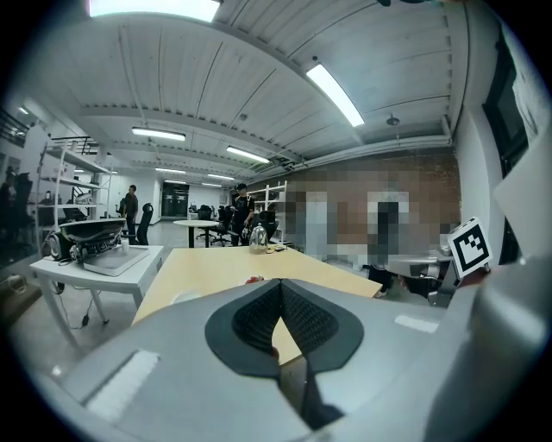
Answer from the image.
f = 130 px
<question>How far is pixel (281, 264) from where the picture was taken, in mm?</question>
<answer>810 mm.</answer>
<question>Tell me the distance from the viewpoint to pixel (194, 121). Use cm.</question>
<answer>194.6 cm.</answer>
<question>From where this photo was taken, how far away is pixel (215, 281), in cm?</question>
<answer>52.5 cm.</answer>
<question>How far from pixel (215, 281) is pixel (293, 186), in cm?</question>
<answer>369.7 cm.</answer>
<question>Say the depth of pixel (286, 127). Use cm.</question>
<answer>240.9 cm.</answer>
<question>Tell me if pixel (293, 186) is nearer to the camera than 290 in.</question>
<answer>Yes.</answer>
